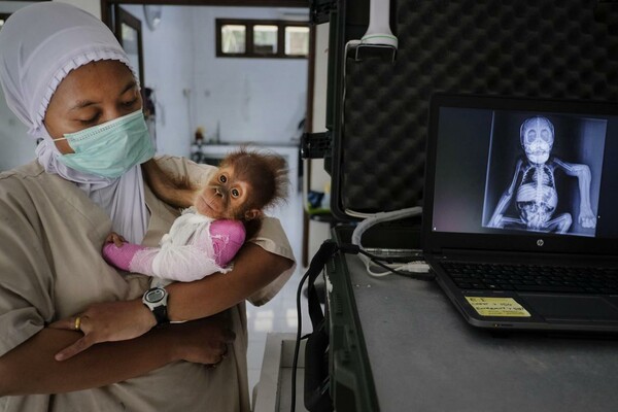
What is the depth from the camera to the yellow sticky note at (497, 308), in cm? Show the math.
Edges: (464, 297), (530, 316)
Actual span across the view ≈ 8.7 cm
Span in the image = sqrt((530 - 464)^2 + (316 - 297)^2) = 69 px
Focal length ≈ 420 px
Distance from the camera = focal length * actual span / span in the image = 420 * 8.7 / 69 = 53.0 cm
